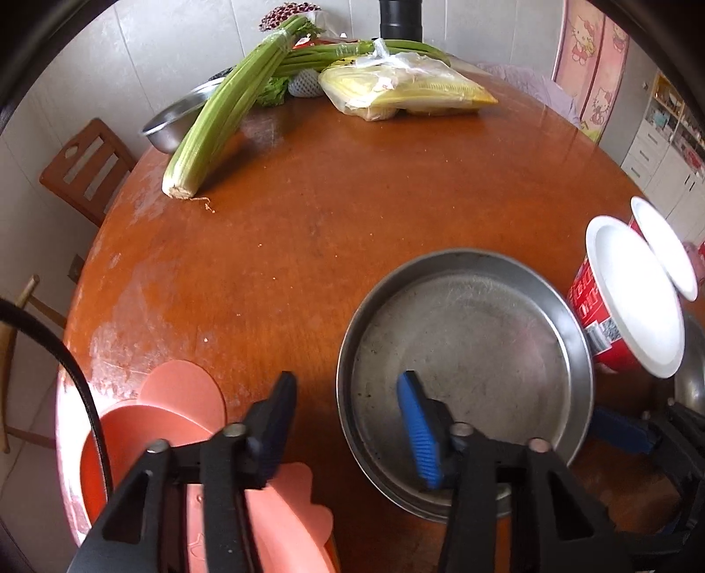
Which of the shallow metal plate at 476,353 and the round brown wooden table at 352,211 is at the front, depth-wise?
shallow metal plate
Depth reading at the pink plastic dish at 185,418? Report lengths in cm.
8.6
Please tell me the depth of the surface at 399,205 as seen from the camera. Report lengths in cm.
18.9
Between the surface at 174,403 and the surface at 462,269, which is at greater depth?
surface at 462,269
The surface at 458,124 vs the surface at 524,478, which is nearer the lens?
surface at 524,478
